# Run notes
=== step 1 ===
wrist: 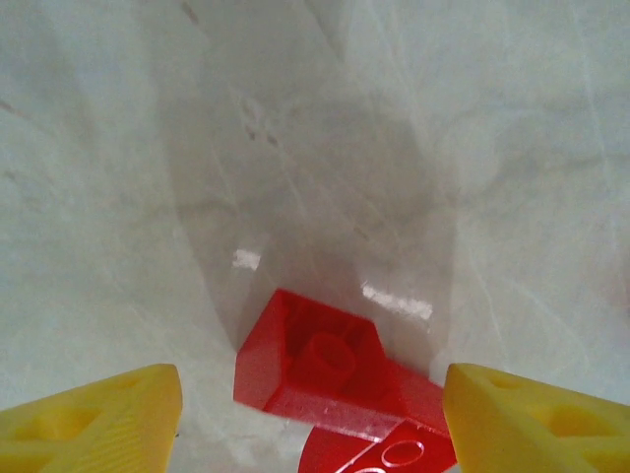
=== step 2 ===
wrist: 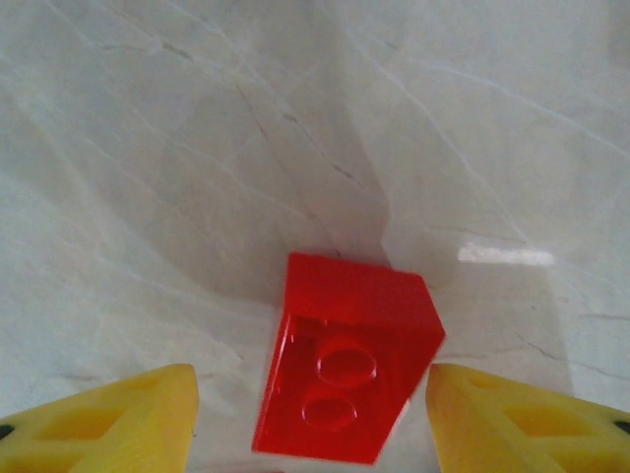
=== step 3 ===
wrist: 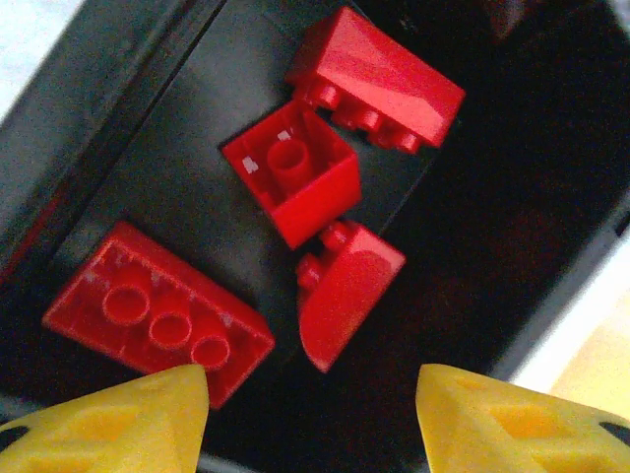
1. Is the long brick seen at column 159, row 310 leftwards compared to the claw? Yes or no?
yes
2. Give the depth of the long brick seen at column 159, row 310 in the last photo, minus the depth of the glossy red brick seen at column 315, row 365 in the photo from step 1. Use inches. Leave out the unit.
1.2
